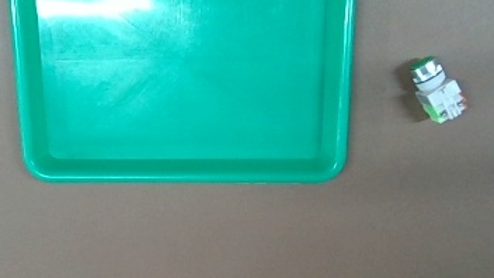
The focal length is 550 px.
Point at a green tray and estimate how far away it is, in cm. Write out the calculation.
Location: (184, 49)
Edge pixels: (14, 51), (351, 51)
Apparent span = 351 - 14 = 337 px
Actual span ~ 33.3 cm
Distance from the camera = focal length * actual span / apparent span = 550 * 33.3 / 337 = 54.3 cm
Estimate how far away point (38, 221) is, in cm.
61.5
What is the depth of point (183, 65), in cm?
56.4
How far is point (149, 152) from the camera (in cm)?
59.0
